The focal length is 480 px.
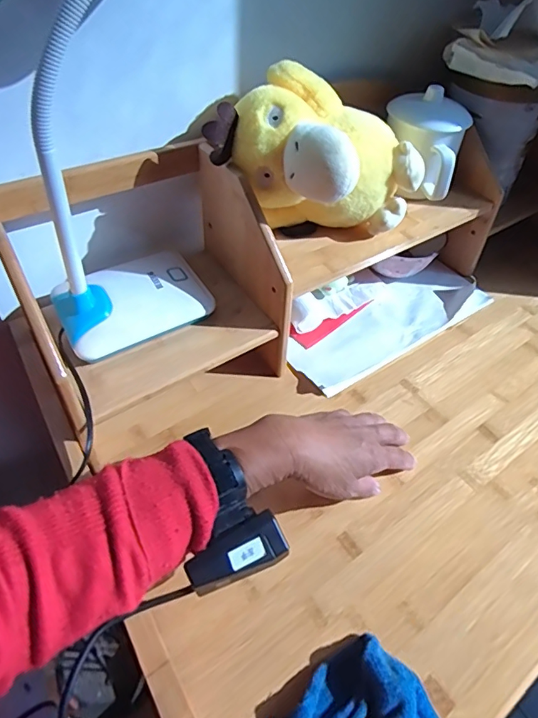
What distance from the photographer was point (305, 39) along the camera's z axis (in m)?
0.530

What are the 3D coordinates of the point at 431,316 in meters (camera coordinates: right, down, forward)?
(0.213, -0.061, 0.629)

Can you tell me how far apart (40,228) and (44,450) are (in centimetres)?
30.1

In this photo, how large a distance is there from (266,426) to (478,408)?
0.276 meters

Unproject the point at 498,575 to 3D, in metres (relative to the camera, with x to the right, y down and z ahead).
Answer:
(0.193, 0.174, 0.446)

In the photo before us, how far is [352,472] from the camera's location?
0.419 metres

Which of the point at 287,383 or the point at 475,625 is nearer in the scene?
the point at 475,625

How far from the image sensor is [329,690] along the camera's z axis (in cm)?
38.8

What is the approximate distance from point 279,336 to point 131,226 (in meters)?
0.206

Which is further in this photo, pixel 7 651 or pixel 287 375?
pixel 287 375

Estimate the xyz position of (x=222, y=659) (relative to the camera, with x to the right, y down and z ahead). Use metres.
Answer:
(-0.034, 0.211, 0.399)

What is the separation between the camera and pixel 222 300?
51.7 centimetres

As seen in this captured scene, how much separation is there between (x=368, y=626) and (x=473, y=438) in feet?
0.699

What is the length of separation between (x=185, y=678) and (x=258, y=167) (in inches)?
16.08

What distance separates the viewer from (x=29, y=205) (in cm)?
42.1

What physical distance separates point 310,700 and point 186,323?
1.000 feet

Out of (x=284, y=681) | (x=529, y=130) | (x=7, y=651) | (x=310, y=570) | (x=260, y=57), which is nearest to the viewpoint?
(x=7, y=651)

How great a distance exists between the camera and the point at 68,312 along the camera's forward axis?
1.511ft

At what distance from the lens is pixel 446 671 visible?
40.3 cm

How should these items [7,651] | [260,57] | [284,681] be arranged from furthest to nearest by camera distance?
[260,57] > [284,681] > [7,651]

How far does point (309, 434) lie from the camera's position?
404 mm

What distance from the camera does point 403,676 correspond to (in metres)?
0.376
